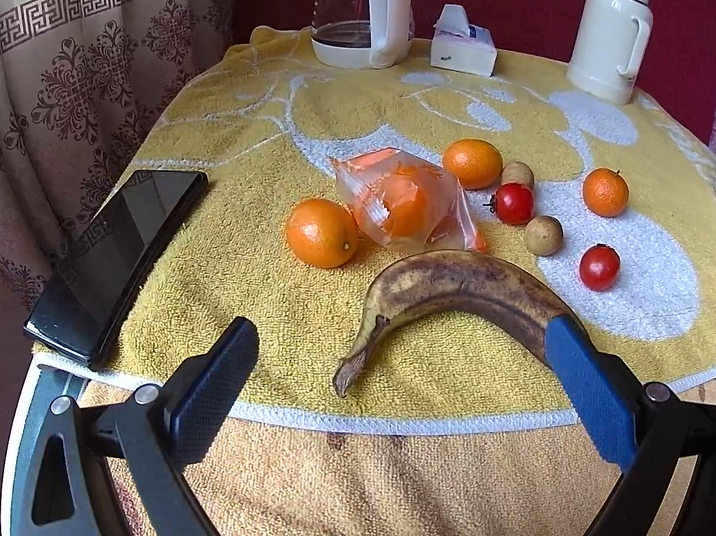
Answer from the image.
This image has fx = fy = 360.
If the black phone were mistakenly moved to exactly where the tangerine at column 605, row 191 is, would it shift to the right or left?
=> right
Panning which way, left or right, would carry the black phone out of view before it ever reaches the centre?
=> right
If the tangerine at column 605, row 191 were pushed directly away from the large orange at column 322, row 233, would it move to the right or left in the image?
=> right
